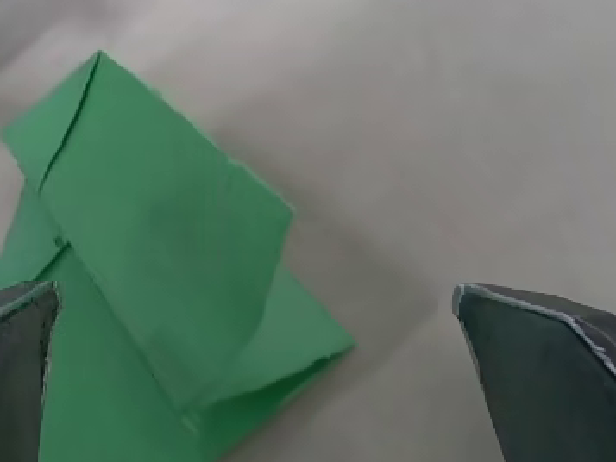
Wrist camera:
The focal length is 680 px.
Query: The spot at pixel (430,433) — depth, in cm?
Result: That's 10.3 cm.
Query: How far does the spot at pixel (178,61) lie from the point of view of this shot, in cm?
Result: Somewhere near 18.5 cm.
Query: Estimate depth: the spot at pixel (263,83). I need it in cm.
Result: It's 16.3 cm away.
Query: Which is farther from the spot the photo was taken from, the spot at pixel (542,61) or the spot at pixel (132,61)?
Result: The spot at pixel (132,61) is further.
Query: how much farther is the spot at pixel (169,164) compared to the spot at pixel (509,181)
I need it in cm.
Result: It's 2.8 cm farther away.
